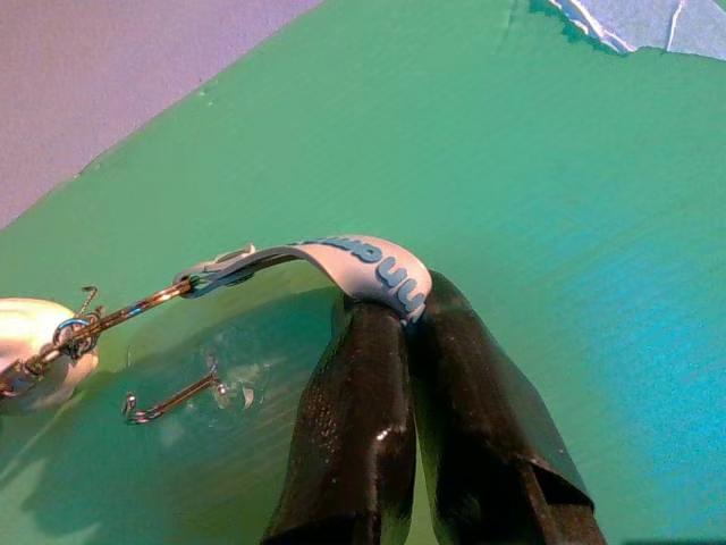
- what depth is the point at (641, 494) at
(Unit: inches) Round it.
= 3
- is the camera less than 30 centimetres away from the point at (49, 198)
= yep
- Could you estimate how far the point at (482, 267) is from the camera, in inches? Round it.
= 4
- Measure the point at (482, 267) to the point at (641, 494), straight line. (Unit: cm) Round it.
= 5
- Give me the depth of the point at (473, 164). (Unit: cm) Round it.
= 11
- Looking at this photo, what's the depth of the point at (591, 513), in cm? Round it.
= 6
